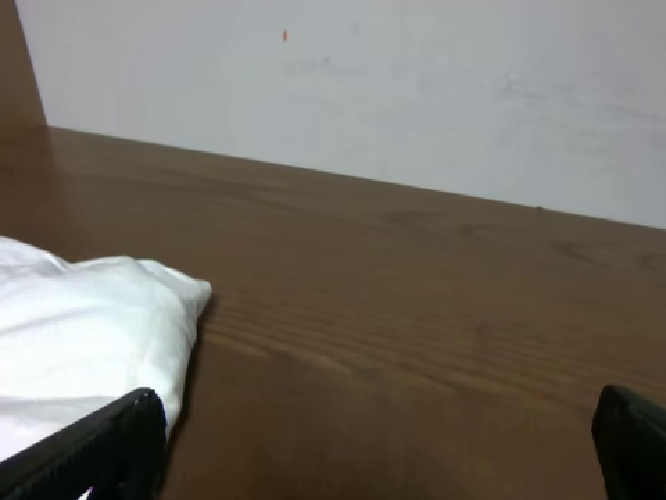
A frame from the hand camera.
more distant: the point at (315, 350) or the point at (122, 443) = point at (315, 350)
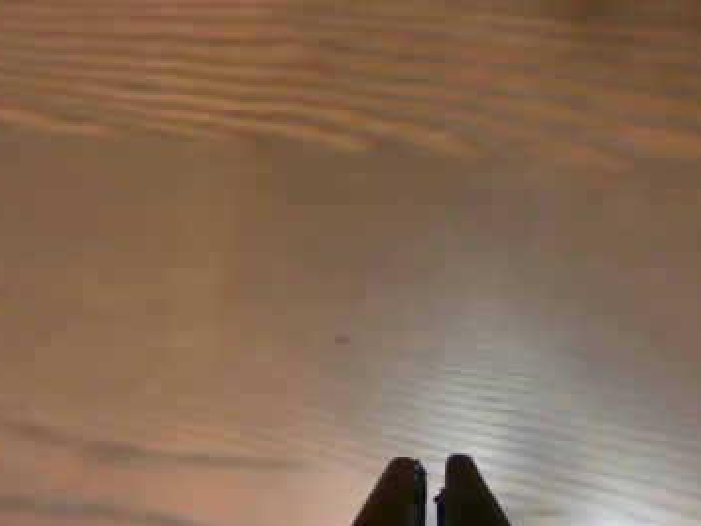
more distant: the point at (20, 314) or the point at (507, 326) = point at (20, 314)
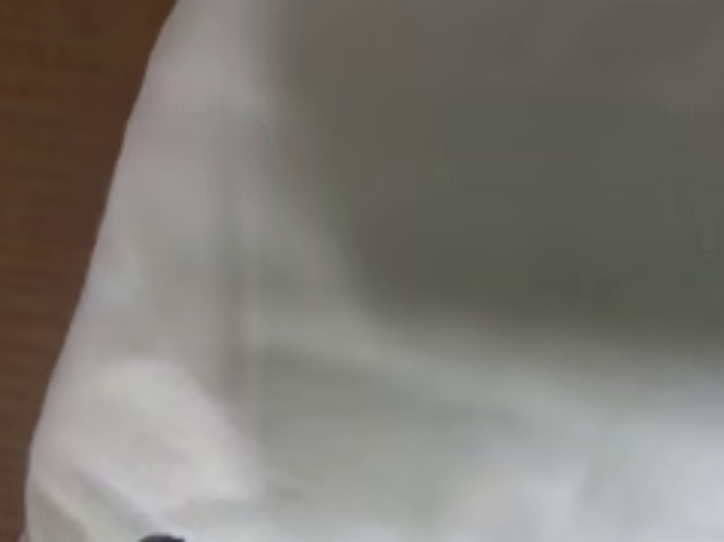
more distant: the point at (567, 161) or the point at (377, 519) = point at (377, 519)
